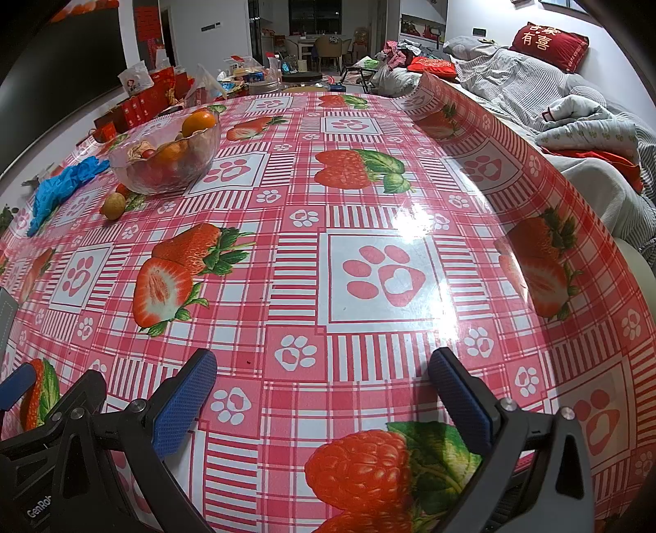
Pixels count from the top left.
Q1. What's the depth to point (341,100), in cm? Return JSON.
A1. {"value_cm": 35.4}

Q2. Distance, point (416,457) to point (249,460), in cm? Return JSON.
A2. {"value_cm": 7.2}

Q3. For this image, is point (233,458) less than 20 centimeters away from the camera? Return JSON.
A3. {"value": true}

